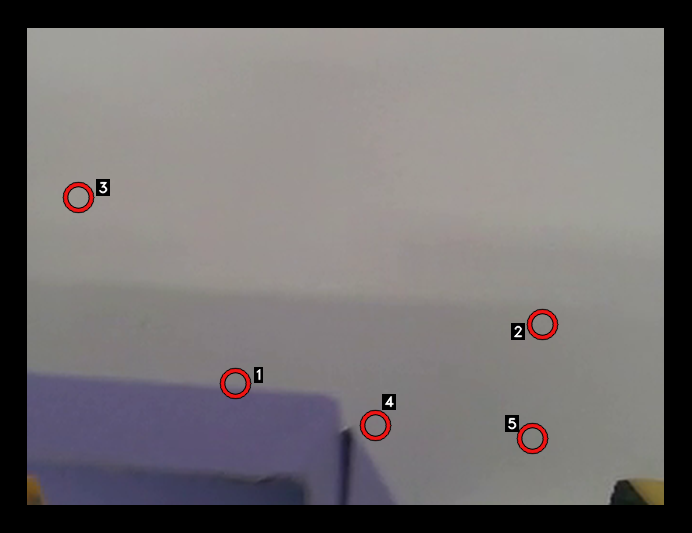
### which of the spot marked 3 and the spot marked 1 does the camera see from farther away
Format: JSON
{"estimate": "spot marked 3"}

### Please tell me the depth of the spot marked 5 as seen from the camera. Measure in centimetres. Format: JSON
{"estimate_cm": 26.5}

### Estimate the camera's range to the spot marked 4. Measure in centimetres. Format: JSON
{"estimate_cm": 27.6}

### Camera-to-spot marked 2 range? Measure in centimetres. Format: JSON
{"estimate_cm": 28.6}

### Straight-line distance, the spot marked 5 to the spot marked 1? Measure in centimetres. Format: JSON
{"estimate_cm": 11.3}

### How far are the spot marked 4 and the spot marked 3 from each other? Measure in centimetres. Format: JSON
{"estimate_cm": 18.5}

